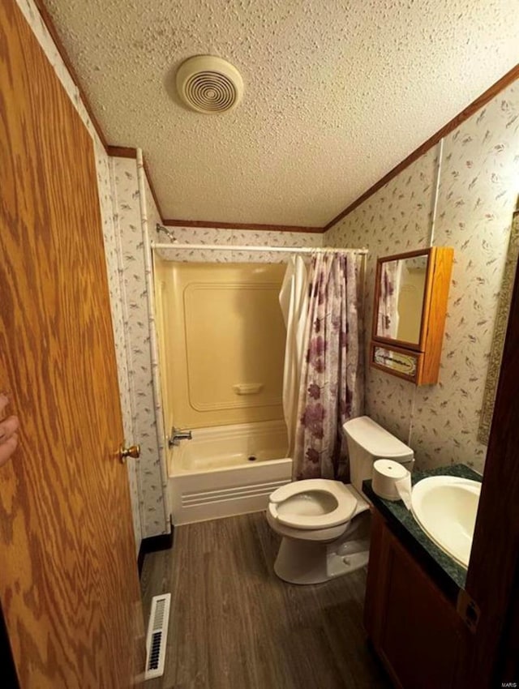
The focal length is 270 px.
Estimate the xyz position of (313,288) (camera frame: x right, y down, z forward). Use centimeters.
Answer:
(35, -36, 175)

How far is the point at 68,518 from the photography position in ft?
1.77

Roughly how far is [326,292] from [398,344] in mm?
556

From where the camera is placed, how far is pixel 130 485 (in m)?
1.42

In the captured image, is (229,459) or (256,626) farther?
(229,459)

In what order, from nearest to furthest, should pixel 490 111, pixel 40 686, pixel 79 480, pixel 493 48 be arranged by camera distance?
pixel 40 686 → pixel 79 480 → pixel 493 48 → pixel 490 111

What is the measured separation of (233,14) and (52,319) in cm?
92

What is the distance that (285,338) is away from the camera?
104 inches

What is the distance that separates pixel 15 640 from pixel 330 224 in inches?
102

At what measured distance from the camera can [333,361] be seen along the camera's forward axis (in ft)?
5.93

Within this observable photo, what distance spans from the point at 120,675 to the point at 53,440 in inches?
31.3

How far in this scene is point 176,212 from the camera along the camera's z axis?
6.75 ft

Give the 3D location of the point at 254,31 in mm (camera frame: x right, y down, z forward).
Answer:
(-15, -887, 763)

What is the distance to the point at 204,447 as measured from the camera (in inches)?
95.7

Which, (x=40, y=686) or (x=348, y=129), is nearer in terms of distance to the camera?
(x=40, y=686)

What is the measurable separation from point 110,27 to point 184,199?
1095 millimetres

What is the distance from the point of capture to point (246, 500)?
1.90 m

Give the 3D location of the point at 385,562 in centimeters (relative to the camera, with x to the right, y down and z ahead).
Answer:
(47, 81, 100)

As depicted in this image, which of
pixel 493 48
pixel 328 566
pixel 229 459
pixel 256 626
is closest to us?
pixel 493 48

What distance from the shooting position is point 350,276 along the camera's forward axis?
1762 mm

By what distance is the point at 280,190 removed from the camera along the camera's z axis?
5.65 ft

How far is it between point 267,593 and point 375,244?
208 centimetres
